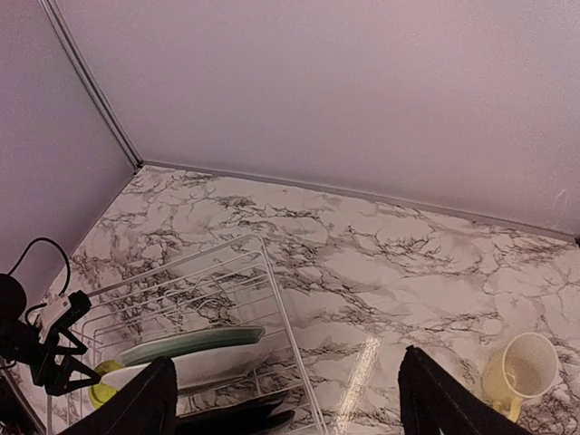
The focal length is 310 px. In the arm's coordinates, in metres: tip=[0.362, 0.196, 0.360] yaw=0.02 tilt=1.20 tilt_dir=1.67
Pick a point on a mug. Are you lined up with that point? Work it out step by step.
Mug: at (520, 372)
Going straight down, the gripper lands at: (337, 427)
Offset right in the image ≈ 0.262 m
Offset up in the image ≈ 0.018 m
Image right, in the arm's axes = (cos(yaw), sin(yaw)) = (cos(0.02), sin(0.02)) = (1.000, 0.020)
Image up, in the arm's axes = (-sin(yaw), cos(yaw)) = (-0.020, 1.000)
Move = offset right × image right + offset up × image up = 0.262 × (1.000, 0.020) + 0.018 × (-0.020, 1.000) = (0.262, 0.023) m
New position = tip + move = (0.362, 0.196) + (0.262, 0.023) = (0.624, 0.219) m
Length of the move = √(0.262² + 0.023²) = 0.263 m
Lined up (within 0.02 m)? 0.263 ≥ 0.02, so no
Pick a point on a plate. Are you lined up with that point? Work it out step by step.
Plate: at (192, 342)
Going straight down, the gripper lands at: (337, 427)
Offset right in the image ≈ -0.123 m
Offset up in the image ≈ 0.072 m
Image right, in the arm's axes = (cos(yaw), sin(yaw)) = (cos(0.02), sin(0.02)) = (1.000, 0.020)
Image up, in the arm's axes = (-sin(yaw), cos(yaw)) = (-0.020, 1.000)
Move = offset right × image right + offset up × image up = -0.123 × (1.000, 0.020) + 0.072 × (-0.020, 1.000) = (-0.124, 0.070) m
New position = tip + move = (0.362, 0.196) + (-0.124, 0.070) = (0.238, 0.266) m
Length of the move = √((-0.124)² + 0.070²) = 0.142 m
Lined up (within 0.02 m)? 0.142 ≥ 0.02, so no
